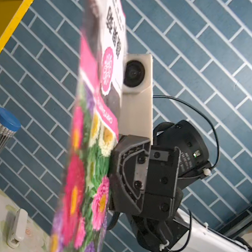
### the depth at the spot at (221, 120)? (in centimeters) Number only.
69.9

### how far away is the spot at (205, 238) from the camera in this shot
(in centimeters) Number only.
38.2

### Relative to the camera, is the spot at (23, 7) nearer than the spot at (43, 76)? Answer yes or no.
Yes.

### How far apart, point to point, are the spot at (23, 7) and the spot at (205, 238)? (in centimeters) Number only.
38.6

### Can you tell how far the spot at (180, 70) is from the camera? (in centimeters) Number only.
67.4

